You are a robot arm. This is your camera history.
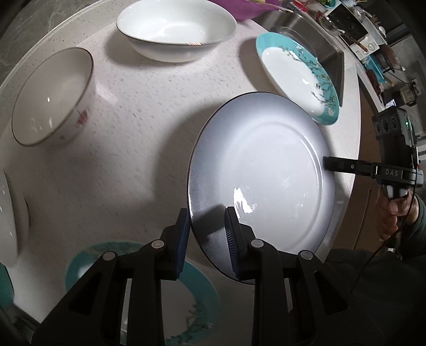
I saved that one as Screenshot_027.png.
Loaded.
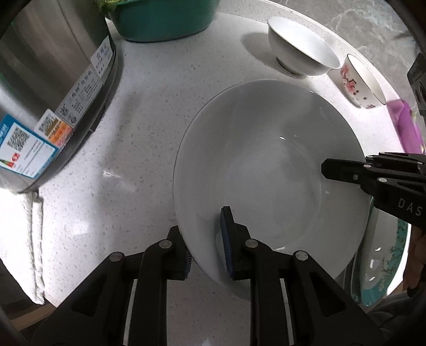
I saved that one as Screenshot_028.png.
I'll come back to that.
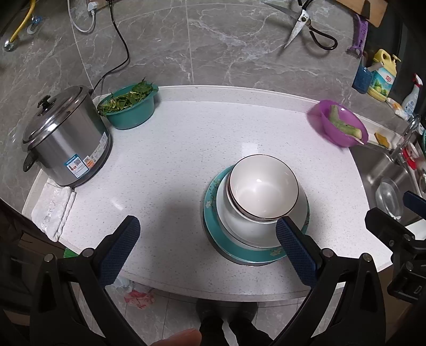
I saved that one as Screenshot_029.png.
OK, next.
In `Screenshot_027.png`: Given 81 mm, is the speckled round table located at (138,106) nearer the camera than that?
Nope.

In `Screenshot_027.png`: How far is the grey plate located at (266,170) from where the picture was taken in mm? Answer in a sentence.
The grey plate located at (266,170) sits 160 mm from the camera.

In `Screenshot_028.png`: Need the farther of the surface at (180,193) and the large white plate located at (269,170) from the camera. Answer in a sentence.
Comparing the large white plate located at (269,170) and the surface at (180,193), the more distant object is the large white plate located at (269,170).

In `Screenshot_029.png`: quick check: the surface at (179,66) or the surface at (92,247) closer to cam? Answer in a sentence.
In the depth comparison of the surface at (179,66) and the surface at (92,247), the closer one is the surface at (92,247).

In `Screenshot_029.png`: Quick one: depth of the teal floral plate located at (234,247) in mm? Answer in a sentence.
From the look of it, the teal floral plate located at (234,247) is 238 mm from the camera.

